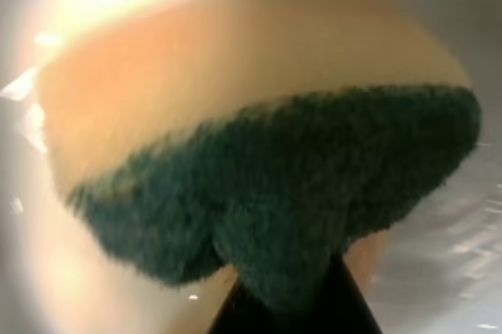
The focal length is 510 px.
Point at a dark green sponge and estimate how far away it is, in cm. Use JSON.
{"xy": [254, 194], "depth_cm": 8.3}
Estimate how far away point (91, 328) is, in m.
0.099
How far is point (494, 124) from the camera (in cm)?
10.2
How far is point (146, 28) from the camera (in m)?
0.078
